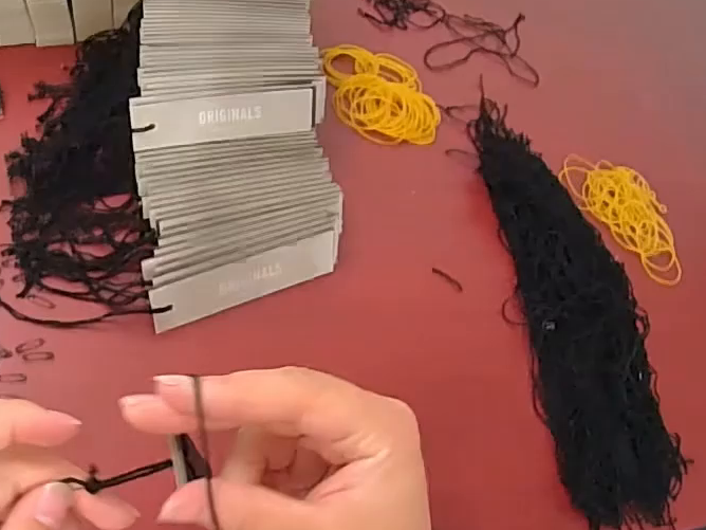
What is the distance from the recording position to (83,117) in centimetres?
44.6

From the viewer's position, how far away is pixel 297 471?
0.774 feet

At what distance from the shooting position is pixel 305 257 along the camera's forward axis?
0.420 m

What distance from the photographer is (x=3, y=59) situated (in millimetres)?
479

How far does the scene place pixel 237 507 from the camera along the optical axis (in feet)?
0.627

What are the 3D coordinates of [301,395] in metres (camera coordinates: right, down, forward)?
(-0.016, 0.040, 0.198)

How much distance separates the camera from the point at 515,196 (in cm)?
50.8

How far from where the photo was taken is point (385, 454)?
0.682ft

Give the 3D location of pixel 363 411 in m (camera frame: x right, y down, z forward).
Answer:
(0.004, 0.046, 0.206)

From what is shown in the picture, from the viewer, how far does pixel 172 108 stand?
0.412 metres

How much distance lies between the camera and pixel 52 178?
41.2cm
